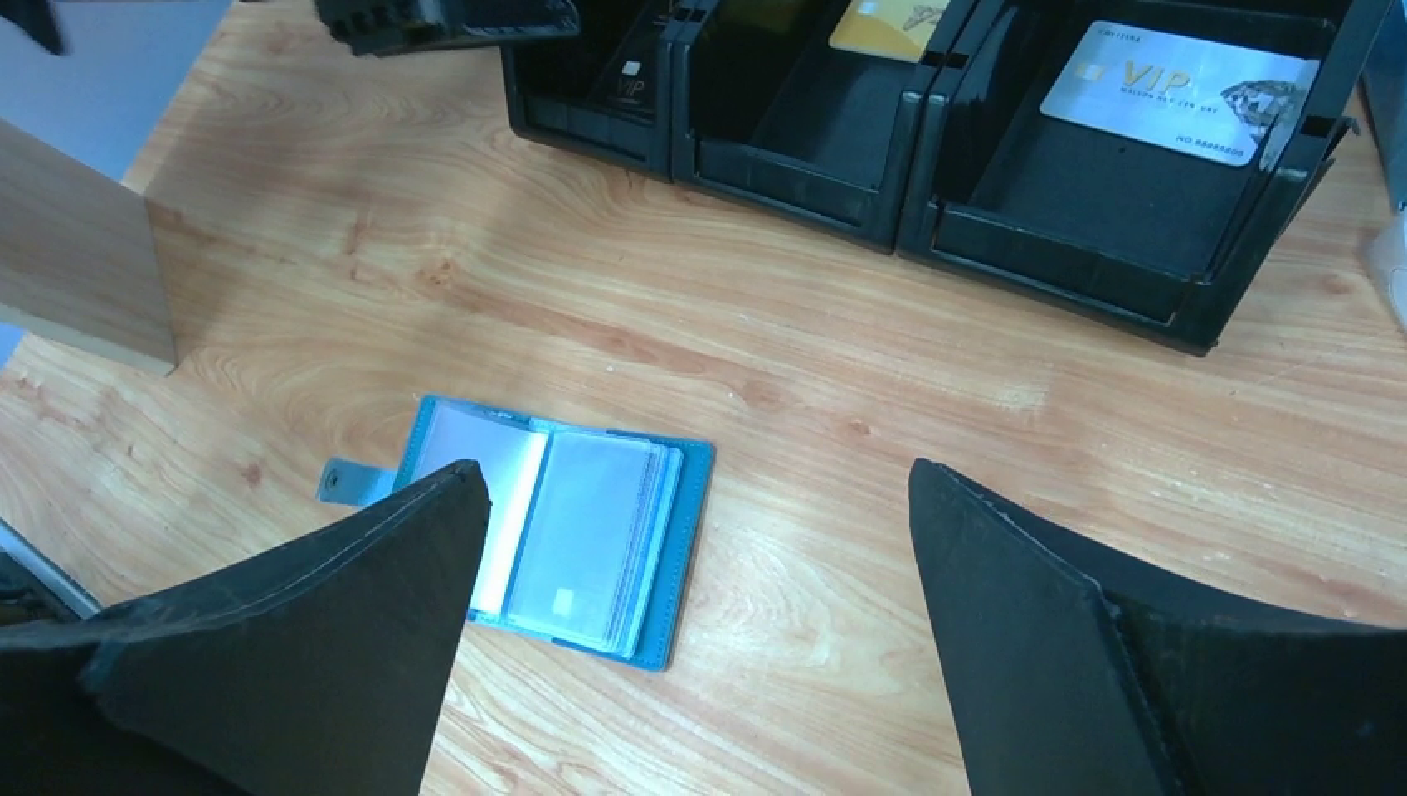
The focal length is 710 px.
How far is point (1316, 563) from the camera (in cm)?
23.9
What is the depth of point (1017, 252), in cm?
27.1
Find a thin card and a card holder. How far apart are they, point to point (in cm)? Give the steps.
Thin card: at (1188, 95), depth ≈ 30.2 cm
Card holder: at (598, 490), depth ≈ 33.3 cm
Gap in the image plane ≈ 31.0 cm
Depth gap = 33.3 - 30.2 = 3.1 cm
Distance = sqrt(gap in the image plane^2 + depth gap^2) = sqrt(31.0^2 + 3.1^2) = 31.2 cm
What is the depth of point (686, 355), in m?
0.355
